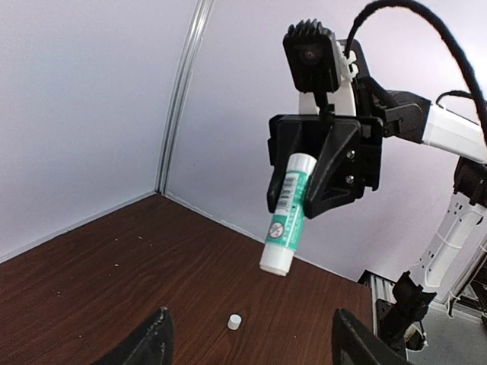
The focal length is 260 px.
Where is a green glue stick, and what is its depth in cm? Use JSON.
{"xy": [284, 232], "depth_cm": 14.3}
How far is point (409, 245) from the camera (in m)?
0.620
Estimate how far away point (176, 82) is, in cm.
71.7
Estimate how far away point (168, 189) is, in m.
0.852
